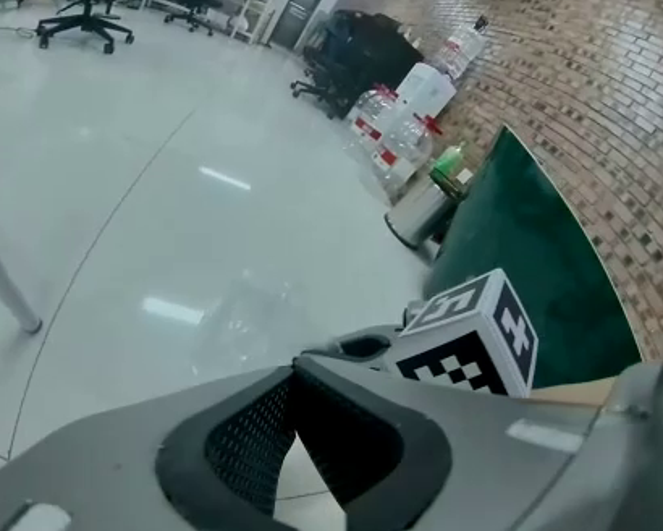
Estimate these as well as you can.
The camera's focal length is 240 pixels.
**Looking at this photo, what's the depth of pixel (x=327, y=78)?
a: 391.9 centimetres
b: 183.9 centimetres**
b

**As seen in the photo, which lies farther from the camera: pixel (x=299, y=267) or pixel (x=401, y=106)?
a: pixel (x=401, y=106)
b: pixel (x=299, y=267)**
a

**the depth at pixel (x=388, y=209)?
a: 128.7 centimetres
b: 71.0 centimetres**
a

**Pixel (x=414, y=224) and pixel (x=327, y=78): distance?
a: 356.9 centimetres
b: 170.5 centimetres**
b

